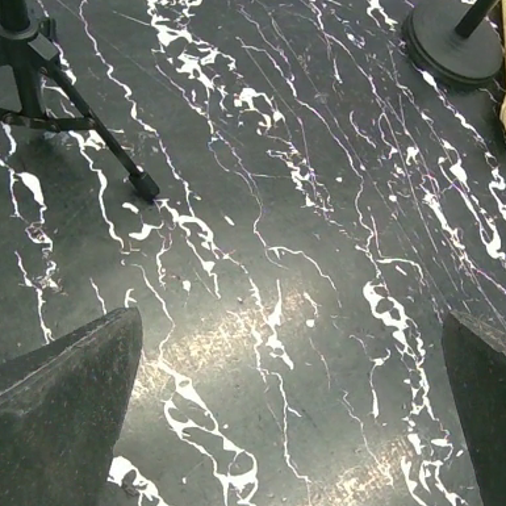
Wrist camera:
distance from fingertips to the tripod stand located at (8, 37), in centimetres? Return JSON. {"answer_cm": 23.5}
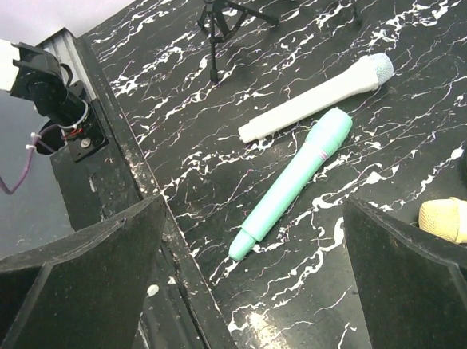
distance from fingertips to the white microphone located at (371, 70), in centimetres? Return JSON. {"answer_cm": 34.8}
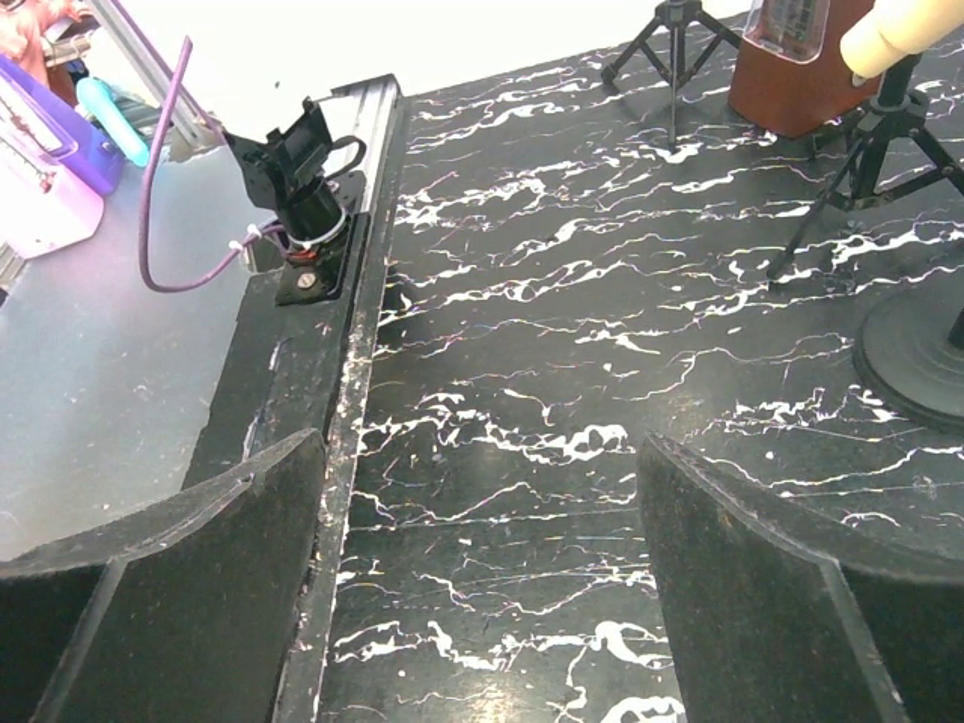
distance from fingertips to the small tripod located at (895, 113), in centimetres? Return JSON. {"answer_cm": 40.0}
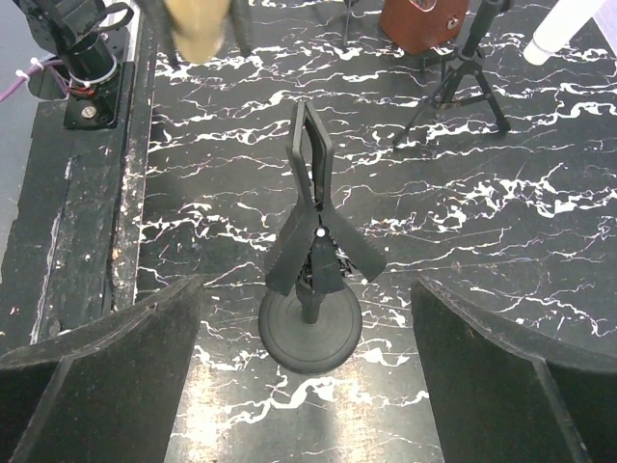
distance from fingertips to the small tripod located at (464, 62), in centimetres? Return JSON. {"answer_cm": 40.4}
